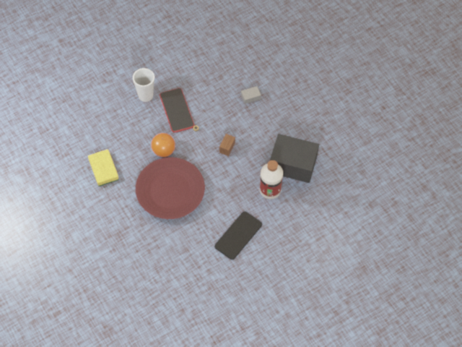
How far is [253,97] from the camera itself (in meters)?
3.10

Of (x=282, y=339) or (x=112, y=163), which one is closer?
(x=282, y=339)

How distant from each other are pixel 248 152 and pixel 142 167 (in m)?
0.33

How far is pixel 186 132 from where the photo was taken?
306.8cm

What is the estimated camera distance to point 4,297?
280.7 centimetres

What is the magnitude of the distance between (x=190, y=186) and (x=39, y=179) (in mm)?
457

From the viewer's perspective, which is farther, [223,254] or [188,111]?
[188,111]

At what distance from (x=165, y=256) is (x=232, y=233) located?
207 millimetres

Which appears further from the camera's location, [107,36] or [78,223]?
[107,36]

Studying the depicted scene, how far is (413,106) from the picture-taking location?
312.0cm

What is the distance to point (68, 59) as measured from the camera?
319.4 centimetres

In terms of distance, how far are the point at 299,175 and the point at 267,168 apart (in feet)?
0.47

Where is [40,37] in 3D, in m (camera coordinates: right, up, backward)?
(-0.619, 0.443, -3.234)

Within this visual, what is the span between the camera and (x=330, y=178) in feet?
9.83

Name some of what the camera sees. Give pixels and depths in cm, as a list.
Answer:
- block (250, 95): 310.8 cm
- sponge (103, 168): 297.7 cm

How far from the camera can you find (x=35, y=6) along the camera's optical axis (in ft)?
10.80

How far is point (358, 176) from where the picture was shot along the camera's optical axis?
9.846 feet

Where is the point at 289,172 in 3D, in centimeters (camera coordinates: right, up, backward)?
(17.3, 0.3, -296.4)
